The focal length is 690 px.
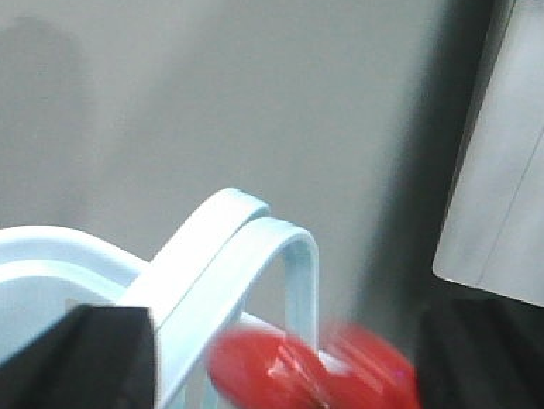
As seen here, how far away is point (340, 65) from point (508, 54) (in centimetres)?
83.4

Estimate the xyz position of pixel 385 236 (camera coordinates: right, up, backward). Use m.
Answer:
(0.213, -0.060, -1.302)

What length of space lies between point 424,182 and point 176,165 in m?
0.493

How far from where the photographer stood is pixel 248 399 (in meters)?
0.228

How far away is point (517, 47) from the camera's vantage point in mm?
709

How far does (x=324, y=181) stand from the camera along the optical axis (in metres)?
1.355

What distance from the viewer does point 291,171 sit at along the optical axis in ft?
4.468

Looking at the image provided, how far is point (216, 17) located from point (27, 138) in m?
0.521

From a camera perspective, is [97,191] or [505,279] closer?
[505,279]

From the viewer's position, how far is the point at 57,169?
1400 millimetres

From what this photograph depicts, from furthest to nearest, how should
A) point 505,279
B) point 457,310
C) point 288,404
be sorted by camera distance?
point 505,279
point 288,404
point 457,310

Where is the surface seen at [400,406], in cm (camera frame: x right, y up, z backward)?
(3.8, -5.9, -20.7)

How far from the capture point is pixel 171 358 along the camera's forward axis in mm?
252

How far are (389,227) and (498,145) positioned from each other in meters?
0.516

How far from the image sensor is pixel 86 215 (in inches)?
52.83

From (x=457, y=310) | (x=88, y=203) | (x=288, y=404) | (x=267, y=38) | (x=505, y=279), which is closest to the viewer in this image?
(x=457, y=310)

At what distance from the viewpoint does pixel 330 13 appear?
1.665 metres

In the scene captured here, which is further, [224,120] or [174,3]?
[174,3]

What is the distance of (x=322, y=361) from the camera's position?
23.2cm

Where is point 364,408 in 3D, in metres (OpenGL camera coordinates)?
(0.028, -0.061, -0.213)

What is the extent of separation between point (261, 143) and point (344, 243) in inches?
10.81

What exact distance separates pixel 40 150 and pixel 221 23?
0.517 metres
